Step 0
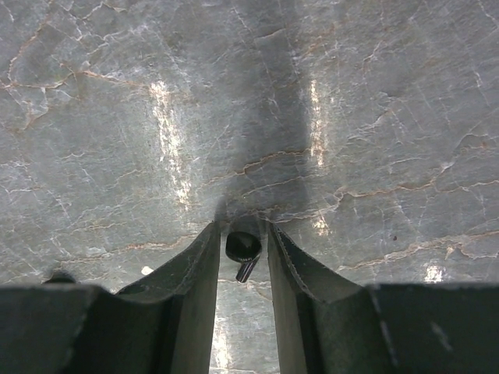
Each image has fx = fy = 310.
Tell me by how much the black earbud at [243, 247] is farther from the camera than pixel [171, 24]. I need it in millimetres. 29 mm
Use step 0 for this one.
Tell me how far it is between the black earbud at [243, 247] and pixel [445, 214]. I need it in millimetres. 97 mm
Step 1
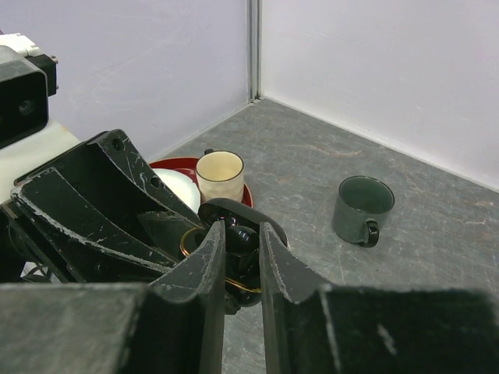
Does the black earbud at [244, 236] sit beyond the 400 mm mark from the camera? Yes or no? No
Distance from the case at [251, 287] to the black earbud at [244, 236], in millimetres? 28 mm
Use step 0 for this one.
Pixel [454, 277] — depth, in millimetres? 156 mm
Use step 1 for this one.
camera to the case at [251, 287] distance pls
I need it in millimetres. 153 mm
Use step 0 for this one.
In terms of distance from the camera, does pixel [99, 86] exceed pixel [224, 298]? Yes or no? No
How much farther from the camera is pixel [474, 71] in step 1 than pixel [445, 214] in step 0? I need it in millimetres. 429 mm
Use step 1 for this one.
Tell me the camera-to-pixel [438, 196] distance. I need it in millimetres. 616 mm
